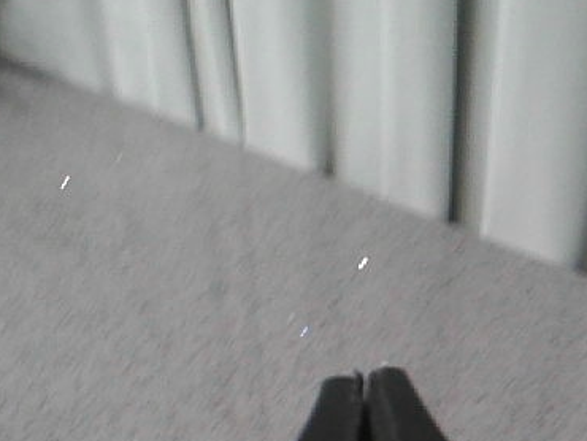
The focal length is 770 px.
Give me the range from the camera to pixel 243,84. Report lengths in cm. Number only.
85.5
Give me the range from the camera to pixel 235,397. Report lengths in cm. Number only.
58.4
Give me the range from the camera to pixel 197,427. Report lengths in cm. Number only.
56.3
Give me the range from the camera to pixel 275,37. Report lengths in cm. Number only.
78.6
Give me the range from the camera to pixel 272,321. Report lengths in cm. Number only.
65.4
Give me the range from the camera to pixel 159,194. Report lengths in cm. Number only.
83.2
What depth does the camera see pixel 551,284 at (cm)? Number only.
66.8
